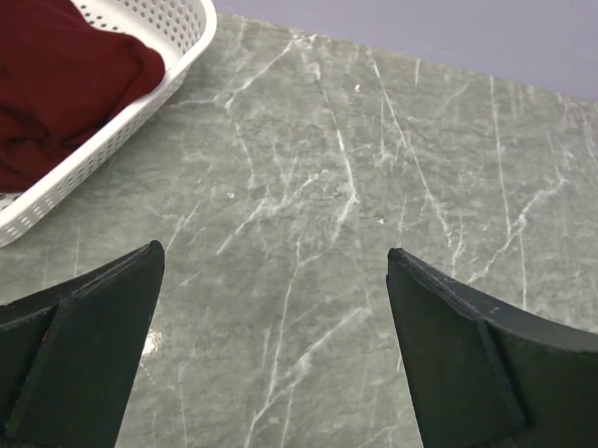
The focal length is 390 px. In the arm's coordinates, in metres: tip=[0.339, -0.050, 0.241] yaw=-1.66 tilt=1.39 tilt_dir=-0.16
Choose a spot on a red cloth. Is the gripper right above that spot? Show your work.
Red cloth: pixel (50, 76)
Where the gripper would land: (196, 348)
Offset right in the picture ≈ -0.146 m
Offset up in the picture ≈ 0.178 m
Picture right, in the arm's axes = (cos(yaw), sin(yaw)) = (cos(-1.66), sin(-1.66)) = (-0.089, -0.996)
Picture up, in the arm's axes = (-sin(yaw), cos(yaw)) = (0.996, -0.089)
Move = offset right × picture right + offset up × picture up = -0.146 × (-0.089, -0.996) + 0.178 × (0.996, -0.089) = (0.190, 0.130) m
New position = tip + move = (0.339, -0.050) + (0.190, 0.130) = (0.529, 0.080) m
Length of the move = √(0.190² + 0.130²) = 0.230 m
Lined up (within 0.02 m)? 0.230 ≥ 0.02, so no
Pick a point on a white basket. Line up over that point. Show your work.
White basket: pixel (155, 3)
Where the gripper would land: (196, 348)
Offset right in the picture ≈ -0.095 m
Offset up in the picture ≈ 0.348 m
Picture right, in the arm's axes = (cos(yaw), sin(yaw)) = (cos(-1.66), sin(-1.66)) = (-0.089, -0.996)
Picture up, in the arm's axes = (-sin(yaw), cos(yaw)) = (0.996, -0.089)
Move = offset right × picture right + offset up × picture up = -0.095 × (-0.089, -0.996) + 0.348 × (0.996, -0.089) = (0.355, 0.064) m
New position = tip + move = (0.339, -0.050) + (0.355, 0.064) = (0.694, 0.014) m
Length of the move = √(0.355² + 0.064²) = 0.361 m
Lined up already (within 0.02 m)? 0.361 ≥ 0.02, so no
